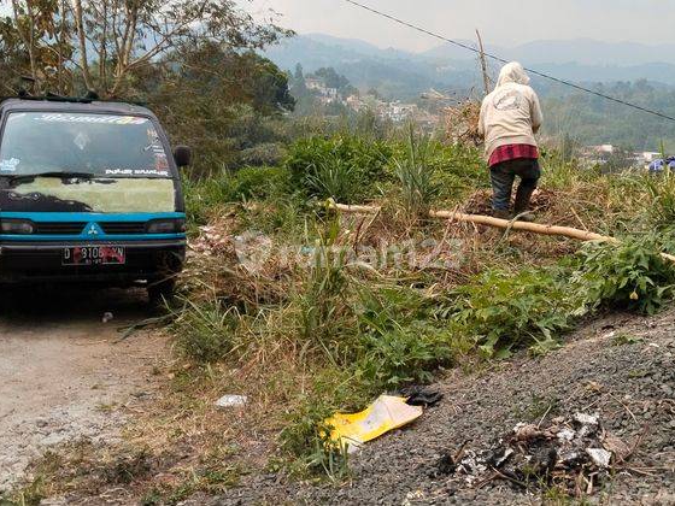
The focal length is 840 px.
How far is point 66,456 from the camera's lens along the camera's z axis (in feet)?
14.8

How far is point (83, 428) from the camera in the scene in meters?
4.96

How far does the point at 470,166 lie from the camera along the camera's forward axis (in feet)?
32.1

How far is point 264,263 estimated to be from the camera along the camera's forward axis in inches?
265

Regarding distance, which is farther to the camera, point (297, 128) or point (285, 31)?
point (285, 31)

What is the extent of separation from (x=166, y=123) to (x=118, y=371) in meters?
15.4

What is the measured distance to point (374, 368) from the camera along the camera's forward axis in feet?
17.2

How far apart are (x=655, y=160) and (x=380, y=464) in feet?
16.7

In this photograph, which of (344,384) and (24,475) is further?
(344,384)

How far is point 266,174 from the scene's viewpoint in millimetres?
10858

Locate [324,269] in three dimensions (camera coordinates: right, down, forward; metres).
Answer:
(-0.09, 0.11, 5.97)

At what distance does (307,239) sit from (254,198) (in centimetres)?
405

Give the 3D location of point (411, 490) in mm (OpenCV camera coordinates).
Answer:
(319, 1025, 3634)

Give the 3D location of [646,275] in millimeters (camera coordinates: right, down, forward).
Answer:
(1974, 142, 5367)

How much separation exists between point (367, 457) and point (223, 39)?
730 inches

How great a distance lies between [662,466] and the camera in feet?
11.3

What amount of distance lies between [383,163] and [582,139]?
264 cm

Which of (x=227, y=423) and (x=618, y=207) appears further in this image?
(x=618, y=207)

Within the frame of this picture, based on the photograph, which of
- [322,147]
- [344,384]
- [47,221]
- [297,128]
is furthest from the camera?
[297,128]

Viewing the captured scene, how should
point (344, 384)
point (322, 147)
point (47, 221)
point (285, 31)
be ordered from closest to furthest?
point (344, 384), point (47, 221), point (322, 147), point (285, 31)

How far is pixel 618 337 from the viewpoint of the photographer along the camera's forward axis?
4794 millimetres

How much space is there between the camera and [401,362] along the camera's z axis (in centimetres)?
521

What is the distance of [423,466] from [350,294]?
2.24 m
